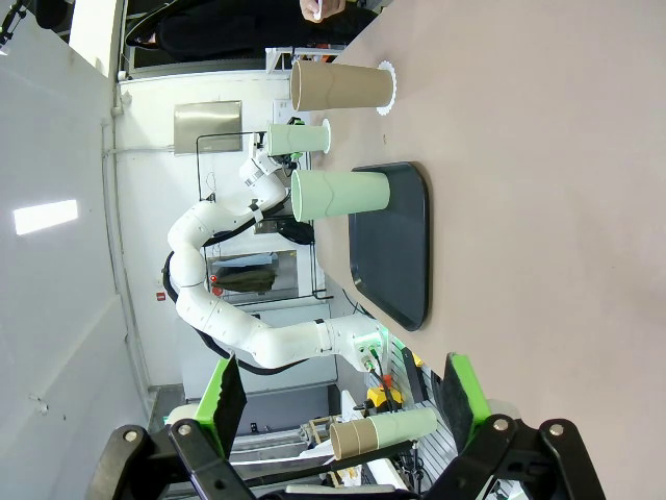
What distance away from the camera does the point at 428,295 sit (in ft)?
1.781

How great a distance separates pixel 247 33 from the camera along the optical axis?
1939 mm

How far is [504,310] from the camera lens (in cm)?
38.1

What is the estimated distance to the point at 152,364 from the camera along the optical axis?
4.265 meters

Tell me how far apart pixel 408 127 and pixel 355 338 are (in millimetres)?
687

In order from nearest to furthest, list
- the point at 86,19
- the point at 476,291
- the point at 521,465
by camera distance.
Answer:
the point at 521,465
the point at 476,291
the point at 86,19

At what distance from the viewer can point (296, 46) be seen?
223.3 centimetres

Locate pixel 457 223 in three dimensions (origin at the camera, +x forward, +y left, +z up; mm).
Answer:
(456, -153, 50)

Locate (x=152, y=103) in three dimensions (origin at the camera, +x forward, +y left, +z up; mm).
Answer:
(3680, 2078, 1816)

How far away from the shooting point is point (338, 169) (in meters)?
0.907

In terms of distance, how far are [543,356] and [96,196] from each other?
4.018 m

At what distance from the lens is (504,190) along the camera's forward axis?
1.185ft

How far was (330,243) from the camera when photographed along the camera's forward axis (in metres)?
1.064

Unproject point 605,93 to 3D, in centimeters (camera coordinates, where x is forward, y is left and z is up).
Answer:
(21.9, -21.0, 13.2)

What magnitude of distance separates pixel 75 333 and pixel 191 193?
2.042 metres

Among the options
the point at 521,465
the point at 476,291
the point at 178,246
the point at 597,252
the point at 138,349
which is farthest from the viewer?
the point at 138,349

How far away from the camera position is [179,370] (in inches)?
172.34

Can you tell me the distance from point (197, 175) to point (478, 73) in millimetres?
4086

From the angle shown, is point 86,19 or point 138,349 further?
point 138,349

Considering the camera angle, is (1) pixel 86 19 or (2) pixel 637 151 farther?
(1) pixel 86 19

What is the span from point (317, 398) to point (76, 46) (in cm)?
557.1

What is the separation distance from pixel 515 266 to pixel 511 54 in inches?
8.56

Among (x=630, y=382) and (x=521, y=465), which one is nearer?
(x=521, y=465)
